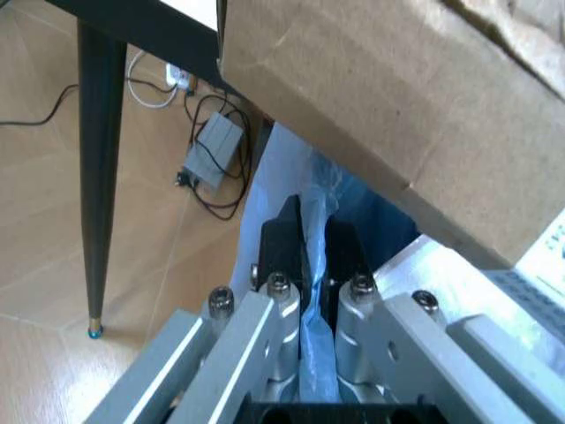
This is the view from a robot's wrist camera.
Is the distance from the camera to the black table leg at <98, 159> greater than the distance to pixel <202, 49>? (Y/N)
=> Y
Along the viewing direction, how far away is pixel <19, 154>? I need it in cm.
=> 84.9 cm
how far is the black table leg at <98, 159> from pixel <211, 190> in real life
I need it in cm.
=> 65.6 cm
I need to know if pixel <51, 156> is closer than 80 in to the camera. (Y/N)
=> Y
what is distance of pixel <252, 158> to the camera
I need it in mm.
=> 1140 mm
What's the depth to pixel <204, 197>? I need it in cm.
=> 101.7 cm
